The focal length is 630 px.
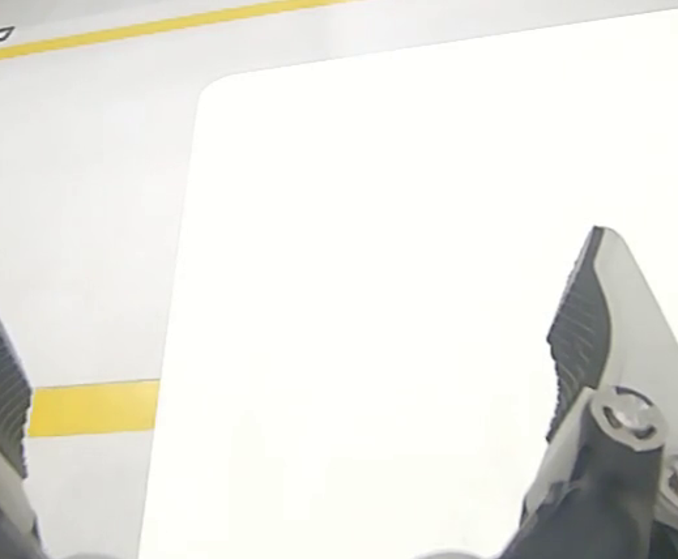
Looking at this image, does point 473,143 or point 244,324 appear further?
point 473,143

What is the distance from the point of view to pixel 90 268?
4.520 ft

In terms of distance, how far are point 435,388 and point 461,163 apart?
0.162 metres

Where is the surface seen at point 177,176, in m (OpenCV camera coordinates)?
(-0.410, -0.258, 1.545)

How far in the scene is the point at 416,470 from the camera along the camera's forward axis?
11.59 inches

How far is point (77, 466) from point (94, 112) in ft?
3.644

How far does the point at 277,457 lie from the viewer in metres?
0.303

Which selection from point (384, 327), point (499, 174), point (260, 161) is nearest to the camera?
point (384, 327)

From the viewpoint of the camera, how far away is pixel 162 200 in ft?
4.902

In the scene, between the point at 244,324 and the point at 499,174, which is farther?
the point at 499,174

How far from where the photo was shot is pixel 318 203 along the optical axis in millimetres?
401

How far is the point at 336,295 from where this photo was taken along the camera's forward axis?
1.166 ft

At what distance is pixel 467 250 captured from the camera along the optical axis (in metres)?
0.366

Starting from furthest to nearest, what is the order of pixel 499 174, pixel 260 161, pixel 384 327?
pixel 260 161, pixel 499 174, pixel 384 327

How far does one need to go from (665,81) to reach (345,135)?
8.94 inches

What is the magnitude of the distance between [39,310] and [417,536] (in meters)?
1.242

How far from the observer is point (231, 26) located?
1.997m

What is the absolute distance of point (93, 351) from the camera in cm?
123.7

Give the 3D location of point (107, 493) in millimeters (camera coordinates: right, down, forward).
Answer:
(-386, 357, 1051)

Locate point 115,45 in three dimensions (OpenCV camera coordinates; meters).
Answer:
(-0.769, -0.805, 2.025)

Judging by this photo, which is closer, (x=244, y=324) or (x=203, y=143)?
(x=244, y=324)

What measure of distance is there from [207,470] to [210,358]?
6.0 cm

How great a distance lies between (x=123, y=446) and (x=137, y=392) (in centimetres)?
10.2
